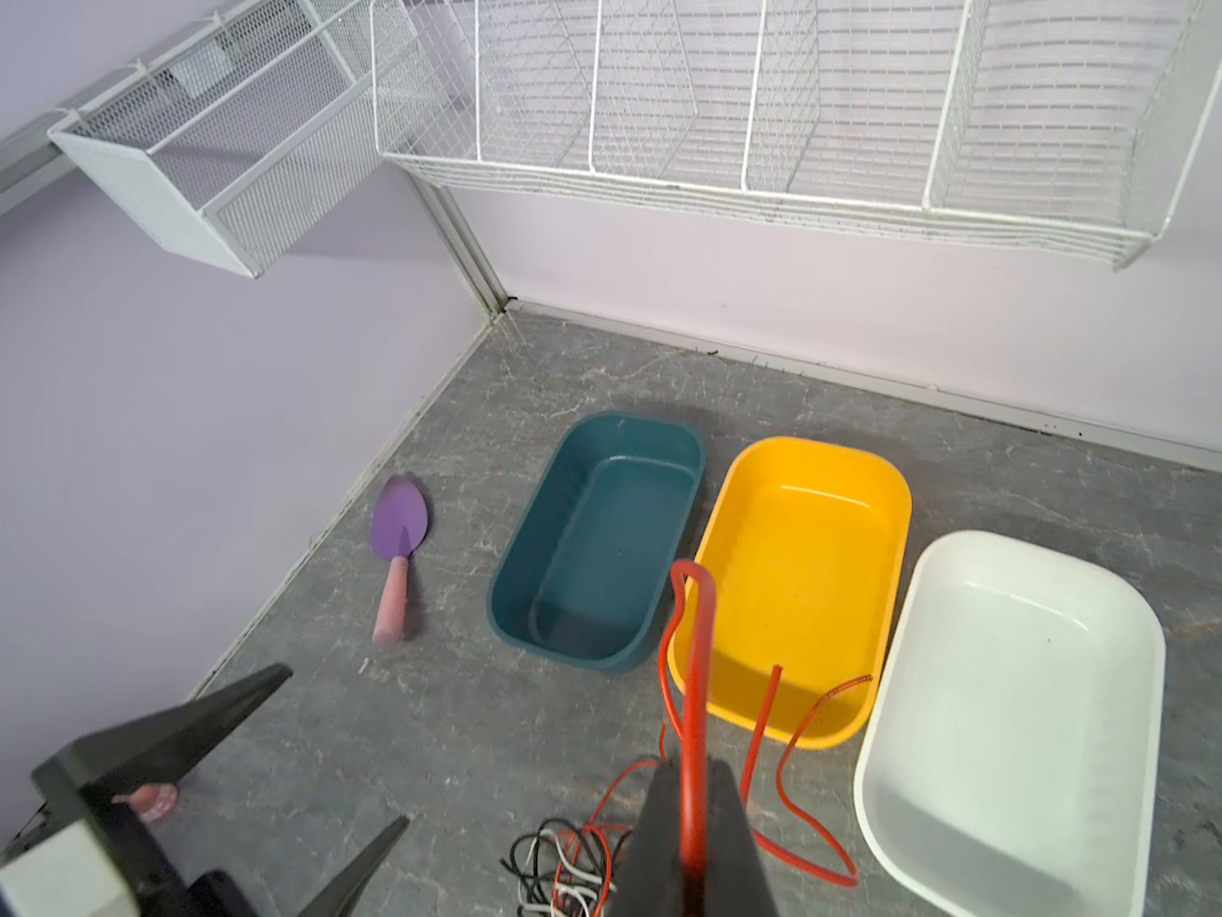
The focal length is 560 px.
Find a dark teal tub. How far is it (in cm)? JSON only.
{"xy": [582, 576], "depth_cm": 57.2}
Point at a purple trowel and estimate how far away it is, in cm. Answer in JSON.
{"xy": [400, 518], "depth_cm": 65.9}
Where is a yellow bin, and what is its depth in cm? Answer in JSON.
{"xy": [803, 546], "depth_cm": 53.5}
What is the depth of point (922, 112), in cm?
42.3
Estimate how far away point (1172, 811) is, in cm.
38.4
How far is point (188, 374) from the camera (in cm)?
56.9
